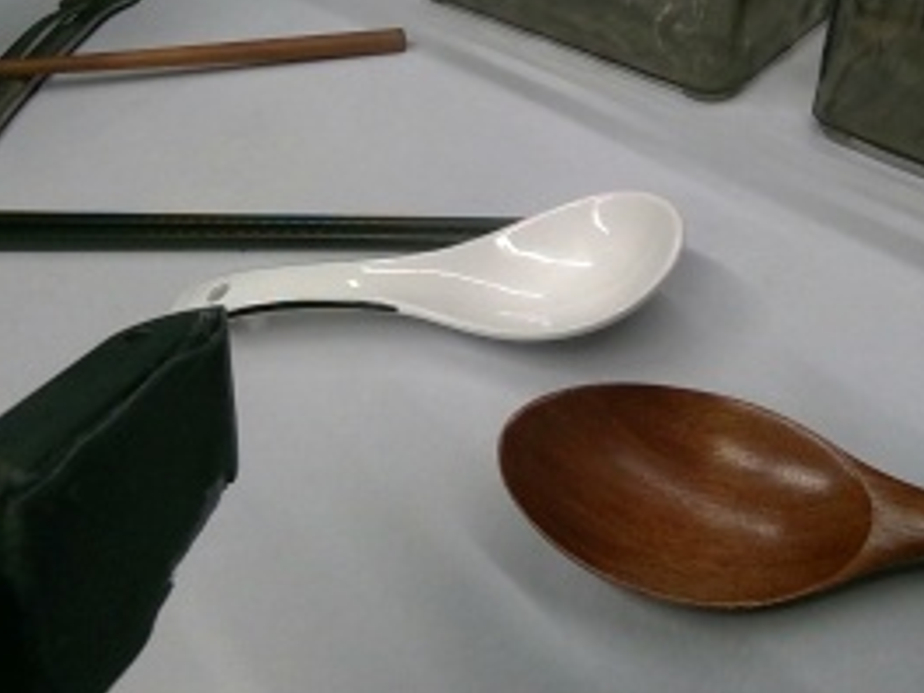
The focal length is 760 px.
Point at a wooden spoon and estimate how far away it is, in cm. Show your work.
Location: (701, 495)
Endpoints: (729, 610), (779, 413)
Apparent size = √((779 - 729)² + (610 - 413)²) = 203 px
True size ≈ 3.6 cm
Distance from the camera = focal length × true size / apparent size = 760 × 3.6 / 203 = 13.5 cm
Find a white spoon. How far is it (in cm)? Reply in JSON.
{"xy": [474, 267], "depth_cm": 18.4}
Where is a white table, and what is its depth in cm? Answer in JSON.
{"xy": [351, 554], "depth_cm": 14.8}
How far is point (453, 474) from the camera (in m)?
0.157
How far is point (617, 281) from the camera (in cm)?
16.7
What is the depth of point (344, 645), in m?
0.136
